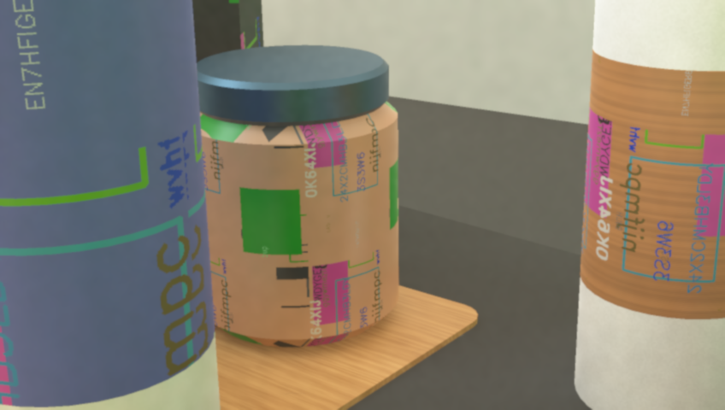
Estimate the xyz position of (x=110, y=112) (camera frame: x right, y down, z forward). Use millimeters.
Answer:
(-60, -22, 249)

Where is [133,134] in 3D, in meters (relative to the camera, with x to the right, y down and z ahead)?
(-0.055, -0.017, 0.254)

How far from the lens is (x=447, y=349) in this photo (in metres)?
0.385

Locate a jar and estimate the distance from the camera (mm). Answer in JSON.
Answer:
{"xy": [299, 192], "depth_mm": 358}

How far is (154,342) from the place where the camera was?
0.273m

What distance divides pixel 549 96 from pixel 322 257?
3.133 metres

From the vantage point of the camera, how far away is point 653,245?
310mm

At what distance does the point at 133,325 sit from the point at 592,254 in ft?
0.477

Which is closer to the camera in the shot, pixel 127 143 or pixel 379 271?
pixel 127 143

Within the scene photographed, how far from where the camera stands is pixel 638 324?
32.0cm

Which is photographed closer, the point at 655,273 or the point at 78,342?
the point at 78,342

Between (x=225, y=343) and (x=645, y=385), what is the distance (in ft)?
0.497

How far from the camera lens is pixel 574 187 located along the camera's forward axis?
2764mm

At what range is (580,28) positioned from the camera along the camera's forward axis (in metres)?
3.290

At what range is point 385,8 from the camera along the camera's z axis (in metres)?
3.686

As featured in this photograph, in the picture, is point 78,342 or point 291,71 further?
point 291,71

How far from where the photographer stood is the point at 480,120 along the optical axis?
3439 mm

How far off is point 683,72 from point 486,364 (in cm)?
13.2
